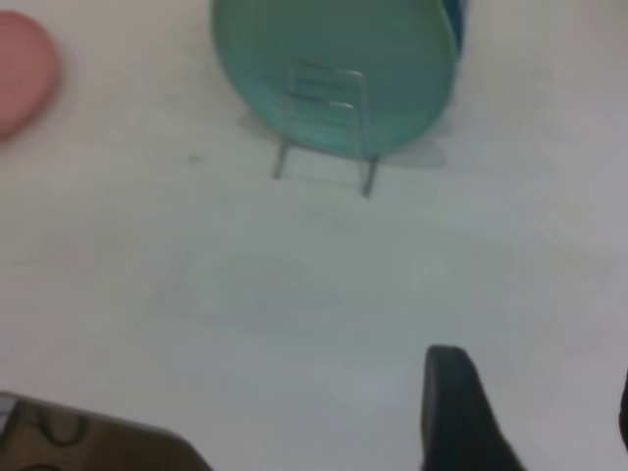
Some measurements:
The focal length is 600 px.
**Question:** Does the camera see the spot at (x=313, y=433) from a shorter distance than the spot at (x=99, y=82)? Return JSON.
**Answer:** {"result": true}

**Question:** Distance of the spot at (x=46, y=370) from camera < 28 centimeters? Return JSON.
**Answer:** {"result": false}

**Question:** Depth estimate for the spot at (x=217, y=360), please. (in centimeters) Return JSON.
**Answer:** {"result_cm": 45.6}

